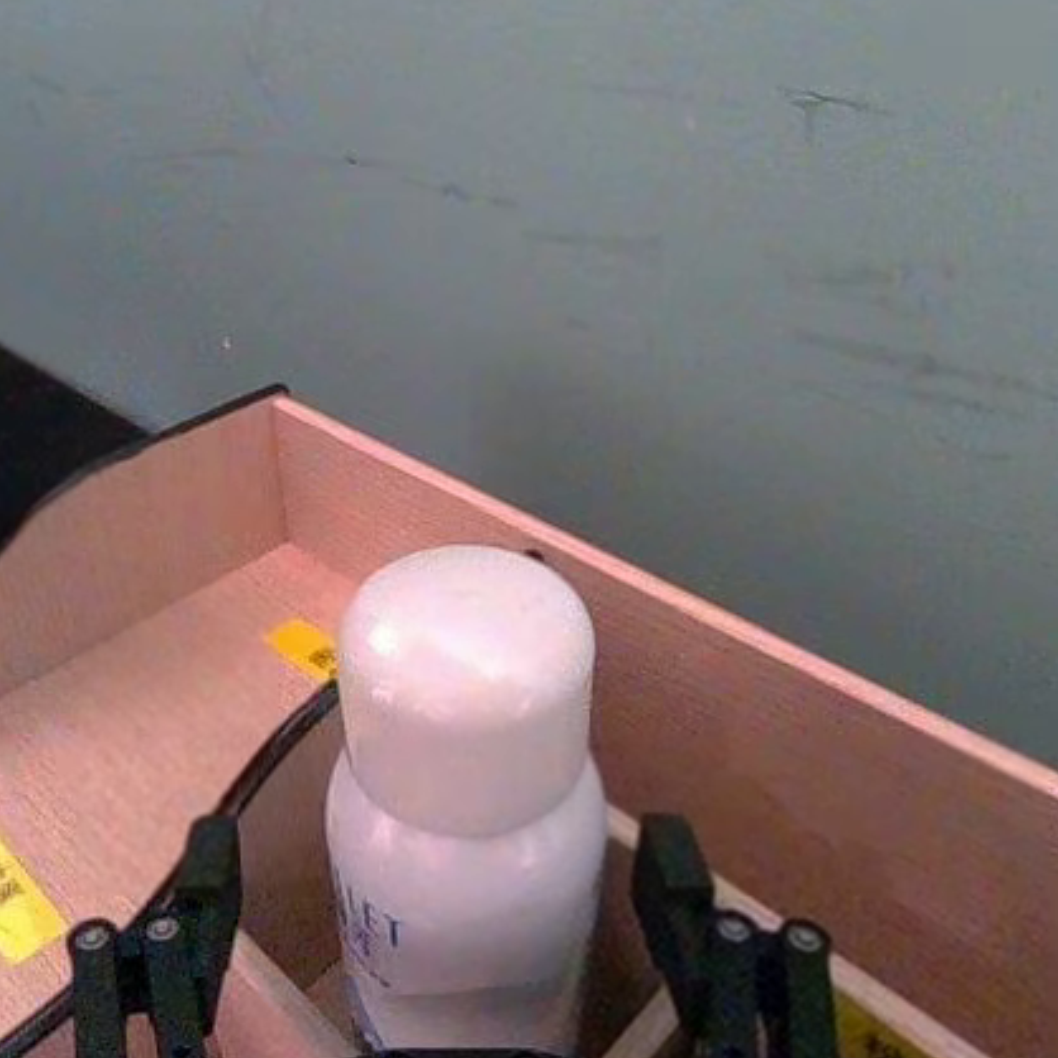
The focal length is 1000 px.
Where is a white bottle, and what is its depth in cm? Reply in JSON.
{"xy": [464, 798], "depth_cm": 13.3}
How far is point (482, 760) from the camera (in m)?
0.128
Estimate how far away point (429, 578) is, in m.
0.150
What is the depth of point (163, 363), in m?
0.548
